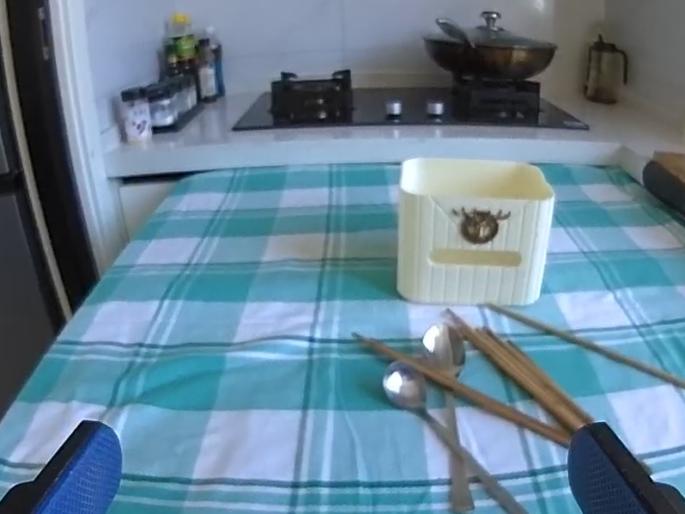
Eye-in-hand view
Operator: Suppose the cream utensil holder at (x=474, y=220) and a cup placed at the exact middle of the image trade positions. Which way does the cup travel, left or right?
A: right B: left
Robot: A
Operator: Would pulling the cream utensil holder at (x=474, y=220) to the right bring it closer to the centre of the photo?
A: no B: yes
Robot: A
